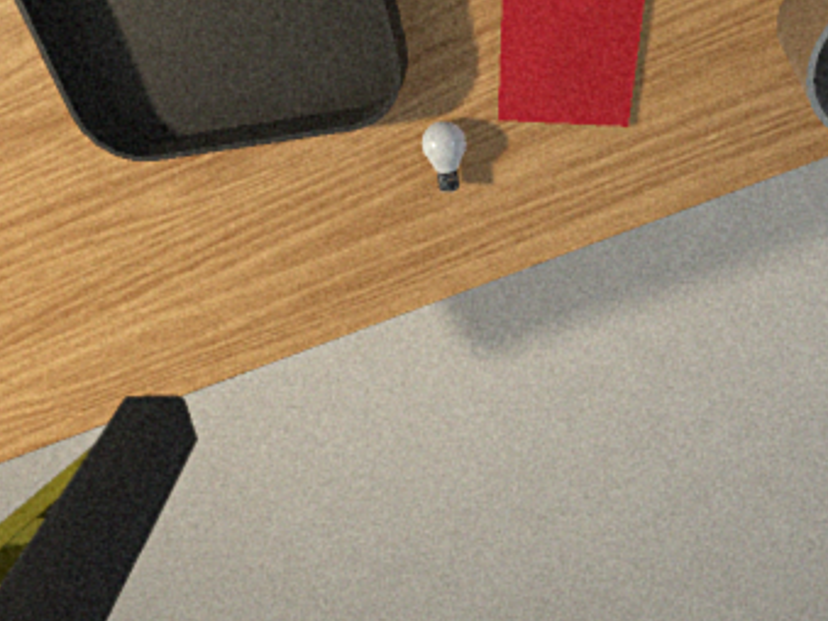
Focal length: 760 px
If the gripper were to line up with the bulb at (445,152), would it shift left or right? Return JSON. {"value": "left"}
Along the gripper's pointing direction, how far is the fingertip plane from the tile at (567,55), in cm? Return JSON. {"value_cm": 30}
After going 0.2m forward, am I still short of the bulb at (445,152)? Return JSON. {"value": true}
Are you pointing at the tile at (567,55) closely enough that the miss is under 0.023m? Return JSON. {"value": false}
